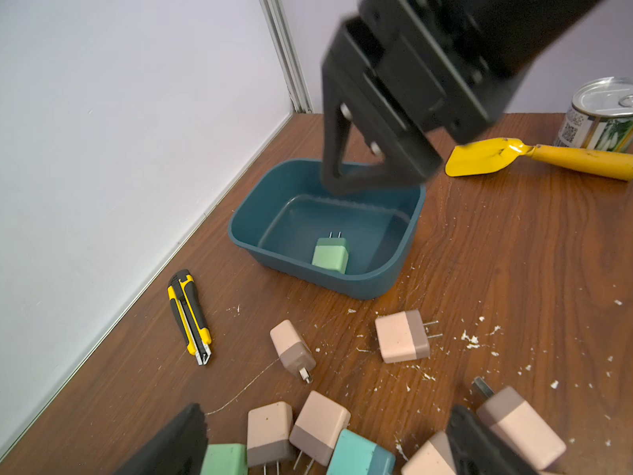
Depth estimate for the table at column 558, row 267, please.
Roughly 274 mm
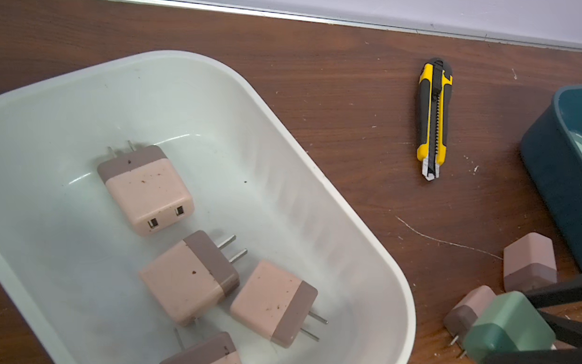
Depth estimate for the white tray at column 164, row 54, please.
Roughly 247 mm
